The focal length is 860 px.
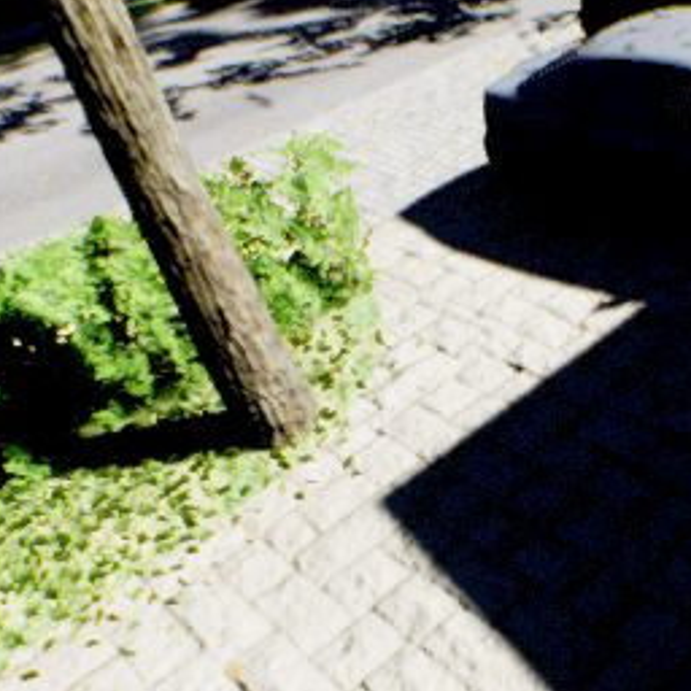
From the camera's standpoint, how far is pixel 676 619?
4.45 meters

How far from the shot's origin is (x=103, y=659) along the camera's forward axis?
542cm

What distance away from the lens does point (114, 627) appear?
221 inches

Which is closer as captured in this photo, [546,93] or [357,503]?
[357,503]

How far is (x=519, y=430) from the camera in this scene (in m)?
6.17

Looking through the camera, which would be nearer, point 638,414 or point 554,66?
point 638,414

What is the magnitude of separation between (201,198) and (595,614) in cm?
363

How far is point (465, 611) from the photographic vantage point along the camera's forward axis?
4928 mm

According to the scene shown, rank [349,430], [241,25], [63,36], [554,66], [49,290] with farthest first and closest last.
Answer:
[241,25] > [554,66] > [49,290] > [349,430] > [63,36]

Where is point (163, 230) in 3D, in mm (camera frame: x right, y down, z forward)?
(-1096, -686, 5959)

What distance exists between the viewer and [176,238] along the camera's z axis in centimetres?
598

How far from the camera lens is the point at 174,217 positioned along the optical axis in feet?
19.4

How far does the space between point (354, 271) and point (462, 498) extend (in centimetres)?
358

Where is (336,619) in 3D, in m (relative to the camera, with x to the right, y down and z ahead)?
(-0.04, 1.67, 5.16)

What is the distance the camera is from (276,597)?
5446 mm

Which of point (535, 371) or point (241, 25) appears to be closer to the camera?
point (535, 371)

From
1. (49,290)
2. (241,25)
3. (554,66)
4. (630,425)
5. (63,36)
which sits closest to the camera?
(63,36)

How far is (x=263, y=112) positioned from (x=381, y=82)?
180cm

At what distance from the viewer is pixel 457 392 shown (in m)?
6.75

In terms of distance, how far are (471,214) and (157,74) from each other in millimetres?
9201

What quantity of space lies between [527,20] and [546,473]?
11.0 meters

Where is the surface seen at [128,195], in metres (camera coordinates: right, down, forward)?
(-1.29, -0.89, 5.92)

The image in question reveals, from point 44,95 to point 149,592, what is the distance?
43.4ft
